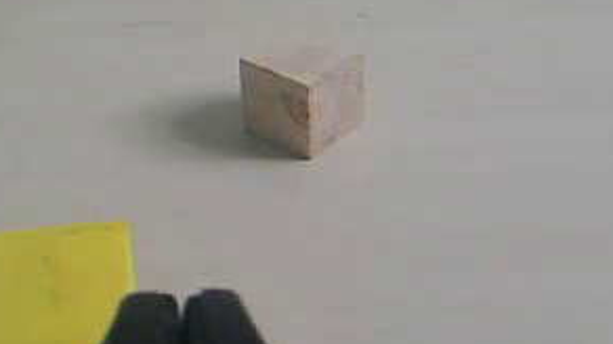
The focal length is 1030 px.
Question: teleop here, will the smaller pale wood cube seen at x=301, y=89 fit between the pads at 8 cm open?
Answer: Yep.

